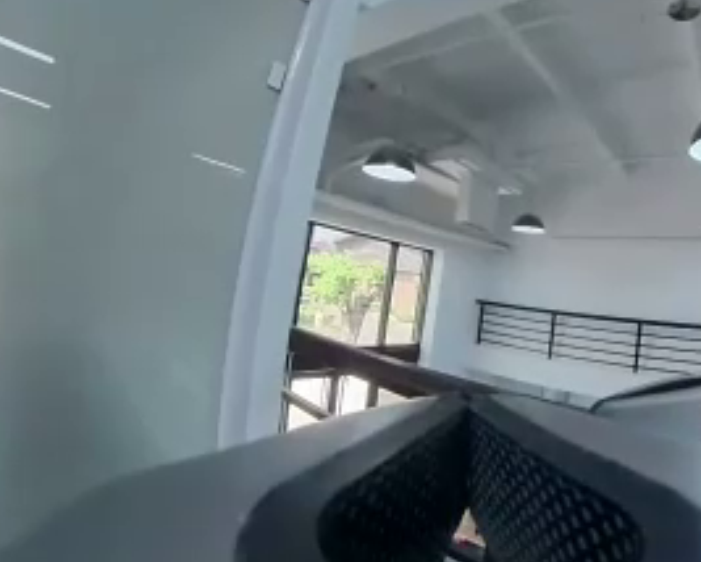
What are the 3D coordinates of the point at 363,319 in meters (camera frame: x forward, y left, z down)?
(5.875, -0.179, 0.552)

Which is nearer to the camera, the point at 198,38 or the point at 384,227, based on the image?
the point at 198,38

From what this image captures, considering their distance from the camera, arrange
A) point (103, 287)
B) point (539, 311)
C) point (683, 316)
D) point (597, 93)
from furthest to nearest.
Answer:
point (539, 311), point (683, 316), point (597, 93), point (103, 287)

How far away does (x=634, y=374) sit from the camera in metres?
4.860

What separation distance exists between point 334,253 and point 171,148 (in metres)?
4.515

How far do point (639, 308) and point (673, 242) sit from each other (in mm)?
1112

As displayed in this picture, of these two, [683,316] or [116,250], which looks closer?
[116,250]

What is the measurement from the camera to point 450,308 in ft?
21.090

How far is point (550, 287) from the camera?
5818mm

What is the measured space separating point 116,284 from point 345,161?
140.25 inches

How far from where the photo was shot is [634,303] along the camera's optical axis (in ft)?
15.947

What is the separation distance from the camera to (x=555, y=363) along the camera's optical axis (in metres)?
5.748

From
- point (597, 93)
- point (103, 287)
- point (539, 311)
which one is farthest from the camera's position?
point (539, 311)

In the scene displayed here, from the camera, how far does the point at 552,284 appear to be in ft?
18.998

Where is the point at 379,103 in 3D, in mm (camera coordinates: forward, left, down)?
(4080, -251, -1926)

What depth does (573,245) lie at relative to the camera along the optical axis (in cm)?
553.0

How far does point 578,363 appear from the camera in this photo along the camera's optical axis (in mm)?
5470

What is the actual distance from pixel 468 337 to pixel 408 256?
6.076 ft

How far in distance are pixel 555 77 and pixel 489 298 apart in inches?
170.10

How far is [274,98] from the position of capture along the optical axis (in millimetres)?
1060

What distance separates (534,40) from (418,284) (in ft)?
14.189

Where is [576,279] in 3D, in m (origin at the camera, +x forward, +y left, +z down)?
(5.504, -3.451, 0.079)

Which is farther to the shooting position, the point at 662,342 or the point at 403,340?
the point at 403,340
